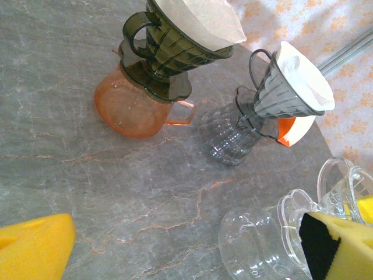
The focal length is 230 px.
> How far do I shift left or right to line up with the grey dripper at column 276, row 92?
right 11.3cm
> How far away does the dark green dripper at column 169, row 49 sit from the point where this was shot?
around 21.1cm
> Does the dark green dripper at column 169, row 49 appear on the left or right relative to the tool tip?
left
> Looking at the image, how far left or right of the fingertips is the orange server at column 130, row 108?
left 8.1cm
> According to the camera on the gripper, do we move up or down to point at the dark green dripper at column 169, row 49?
up
> What is the depth gap between the gripper fingertips and the orange server at column 130, row 108, along the approach direction only?
around 24.5cm
> In gripper-forward terms, how far away is the grey dripper at column 276, row 92 from the tips?
around 21.8cm
